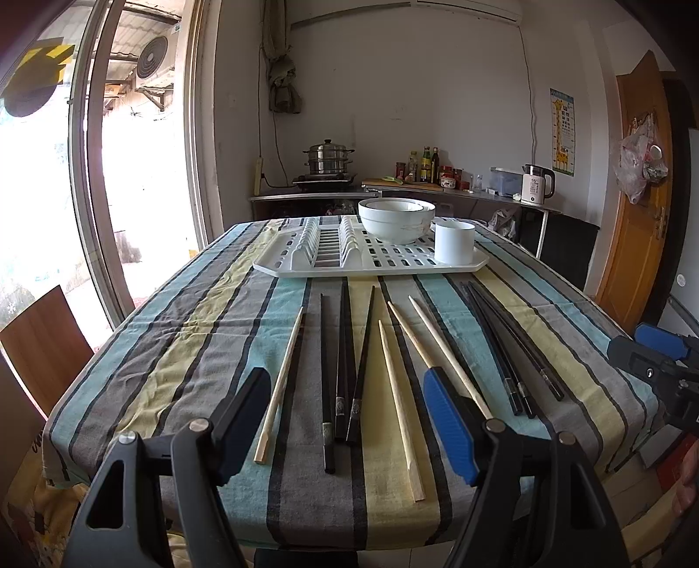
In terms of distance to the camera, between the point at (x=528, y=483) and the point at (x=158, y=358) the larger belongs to the point at (x=158, y=358).
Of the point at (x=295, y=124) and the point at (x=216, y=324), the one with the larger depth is the point at (x=295, y=124).
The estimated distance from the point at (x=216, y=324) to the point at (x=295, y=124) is one hundred eighty-three centimetres.
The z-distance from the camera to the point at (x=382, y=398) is twenty centimetres.
